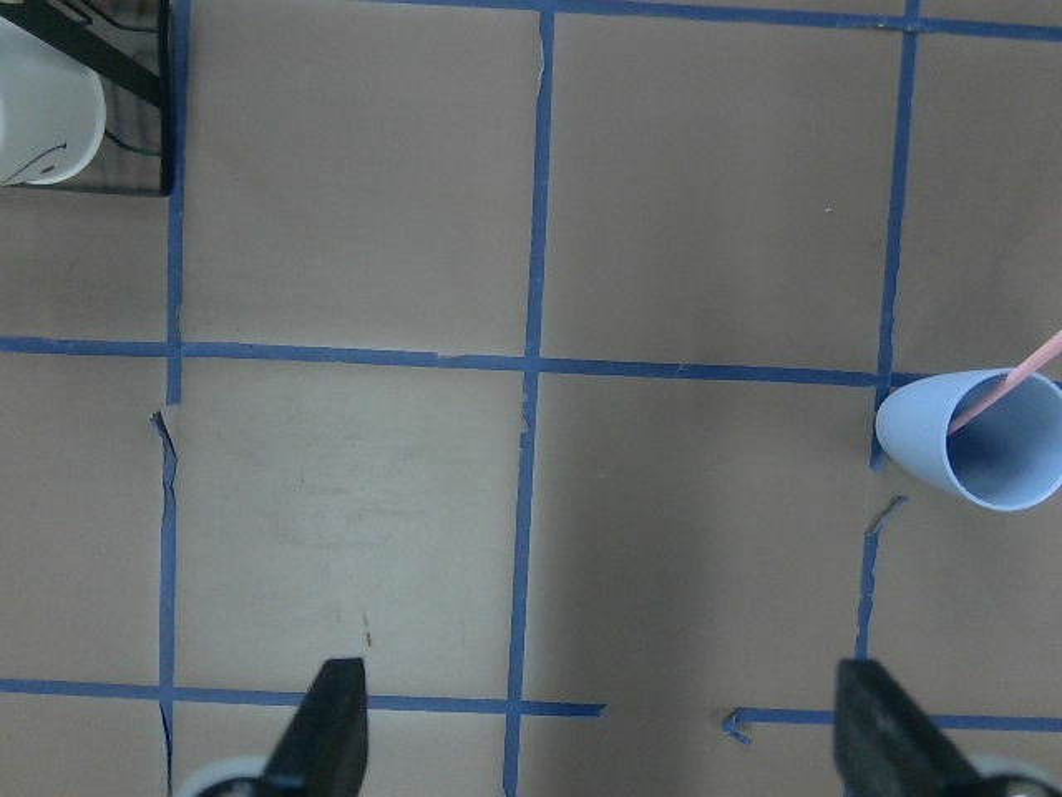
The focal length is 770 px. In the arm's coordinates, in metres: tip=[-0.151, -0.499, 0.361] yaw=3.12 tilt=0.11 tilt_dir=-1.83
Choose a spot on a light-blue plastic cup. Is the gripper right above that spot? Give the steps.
Light-blue plastic cup: at (1001, 460)
Spot straight below the gripper: (545, 479)
Offset right in the picture ≈ 0.283 m
Offset up in the picture ≈ 0.013 m
Picture right, in the arm's axes = (cos(yaw), sin(yaw)) = (cos(3.12), sin(3.12)) = (-1.000, 0.022)
Picture up, in the arm's axes = (-sin(yaw), cos(yaw)) = (-0.022, -1.000)
Move = offset right × picture right + offset up × picture up = 0.283 × (-1.000, 0.022) + 0.013 × (-0.022, -1.000) = (-0.283, -0.007) m
New position = tip + move = (-0.151, -0.499) + (-0.283, -0.007) = (-0.434, -0.506) m
Length of the move = √((-0.283)² + (-0.007)²) = 0.283 m
Lined up (within 0.02 m)? 0.283 ≥ 0.02, so no
